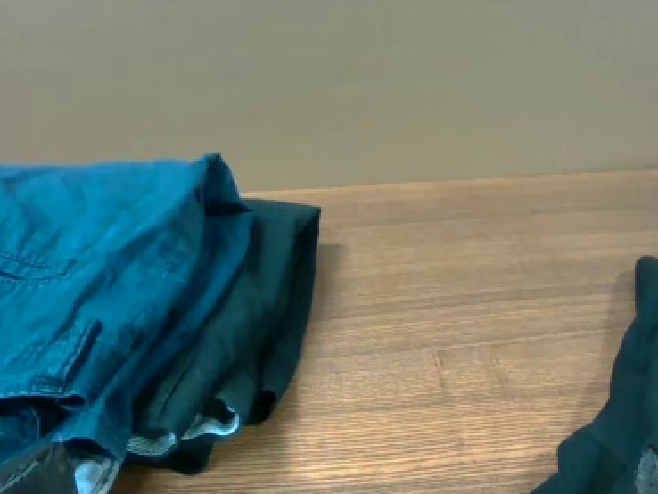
depth order the surface at (x=305, y=209) vs the surface at (x=580, y=170) - farther: surface at (x=580, y=170)
camera depth of the surface at (x=439, y=45) (centimeters): 55.1
camera range to the surface at (x=29, y=159) (centimeters): 60.2
the surface at (x=111, y=214) depth estimate (centimeters): 33.8
